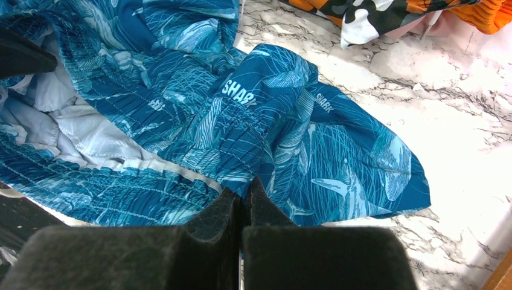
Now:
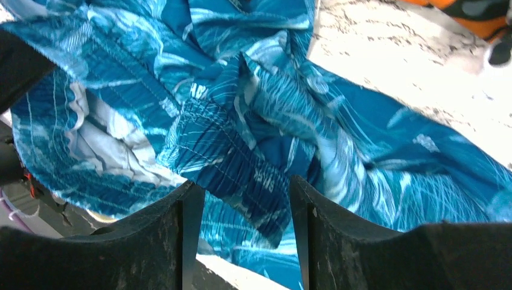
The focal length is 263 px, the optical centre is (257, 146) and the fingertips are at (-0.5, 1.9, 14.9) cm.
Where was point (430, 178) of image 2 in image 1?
[329, 125]
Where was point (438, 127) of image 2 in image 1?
[330, 88]
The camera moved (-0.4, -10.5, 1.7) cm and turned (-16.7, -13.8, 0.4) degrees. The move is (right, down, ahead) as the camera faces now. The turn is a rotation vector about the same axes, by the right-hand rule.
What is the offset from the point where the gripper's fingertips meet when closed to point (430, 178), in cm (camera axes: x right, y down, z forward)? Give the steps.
Match in image 1: (329, 125)
Lens distortion: small
Without the rotation = (329, 125) rotated by (16.7, 13.8, -0.4) degrees = (412, 35)
Disparity in y = 35 - 178 = -143 px
Pixels from centre = 35 - 146 = -111 px
Depth = (focal length × move down - pixels from centre × move ahead) / disparity = (263 × (-10.5) - (-111) × 1.7) / (-143) = (-2761.5 - (-188.7)) / (-143) = -2572.8 / (-143) = 18.0 cm
Right of the camera ≈ 12.0 cm
Down from the camera ≈ 2.2 cm
Offset = (right, down, depth) - fingertips = (12.0, 2.2, 18.0) - (-0.5, 1.9, 14.9) = (12.5, 0.3, 3.1) cm
Is that point where the fingertips would close? no
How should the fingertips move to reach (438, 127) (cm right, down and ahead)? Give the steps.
Match in image 1: (330, 88)
Lens distortion: small
Without the rotation = (330, 88) rotated by (16.7, 13.8, -0.4) degrees = (419, -14)
Disparity in y = -14 - 127 = -141 px
Pixels from centre = -14 - 146 = -160 px
Depth = (focal length × move down - pixels from centre × move ahead) / disparity = (263 × (-10.5) - (-160) × 1.7) / (-141) = (-2761.5 - (-272)) / (-141) = -2489.5 / (-141) = 17.7 cm
Right of the camera ≈ 12.4 cm
Down from the camera ≈ -1.3 cm
Offset = (right, down, depth) - fingertips = (12.4, -1.3, 17.7) - (-0.5, 1.9, 14.9) = (12.9, -3.2, 2.8) cm
Is that point where the fingertips would close? no
